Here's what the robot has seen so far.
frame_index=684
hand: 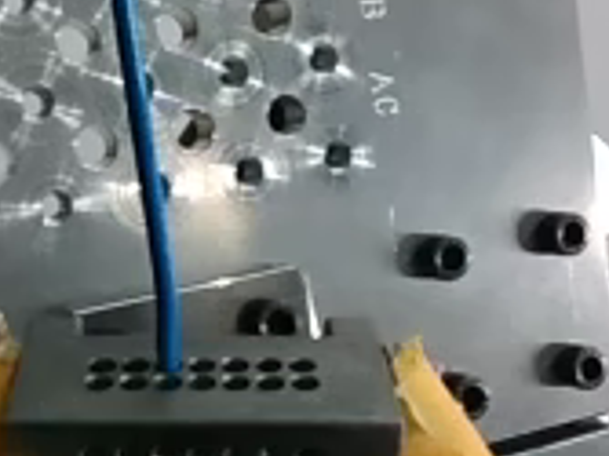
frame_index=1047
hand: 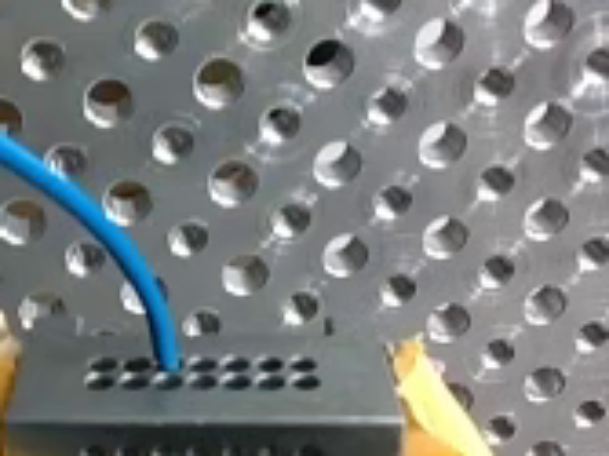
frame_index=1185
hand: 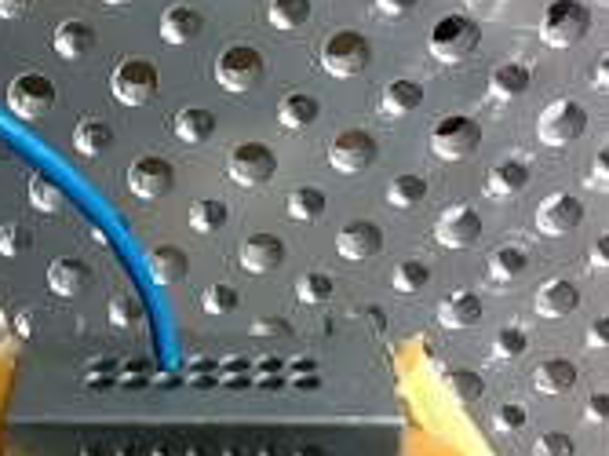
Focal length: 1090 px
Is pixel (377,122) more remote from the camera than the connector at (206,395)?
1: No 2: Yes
2

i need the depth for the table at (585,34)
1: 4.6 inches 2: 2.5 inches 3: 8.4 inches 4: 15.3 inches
3

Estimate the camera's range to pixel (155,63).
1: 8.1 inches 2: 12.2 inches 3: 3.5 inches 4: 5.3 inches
1

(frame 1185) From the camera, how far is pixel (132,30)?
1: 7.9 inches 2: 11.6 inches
1

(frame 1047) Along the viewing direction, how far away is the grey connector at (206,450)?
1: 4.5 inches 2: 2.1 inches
1

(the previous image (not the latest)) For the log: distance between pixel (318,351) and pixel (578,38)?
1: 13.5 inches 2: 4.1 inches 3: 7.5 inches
2

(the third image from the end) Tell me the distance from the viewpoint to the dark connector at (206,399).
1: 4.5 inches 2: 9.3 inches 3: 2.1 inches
1

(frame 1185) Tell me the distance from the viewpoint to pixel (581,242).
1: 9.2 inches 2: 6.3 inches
1

